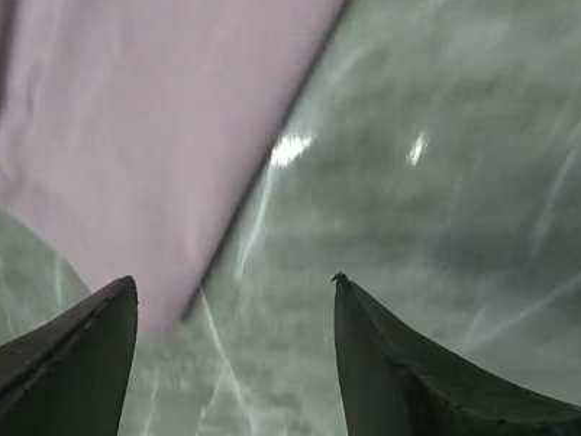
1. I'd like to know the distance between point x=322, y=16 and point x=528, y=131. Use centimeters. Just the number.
6.0
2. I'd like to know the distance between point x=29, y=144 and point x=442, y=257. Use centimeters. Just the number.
15.9
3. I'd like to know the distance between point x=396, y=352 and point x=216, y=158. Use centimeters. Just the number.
10.4
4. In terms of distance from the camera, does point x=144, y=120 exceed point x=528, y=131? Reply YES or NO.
YES.
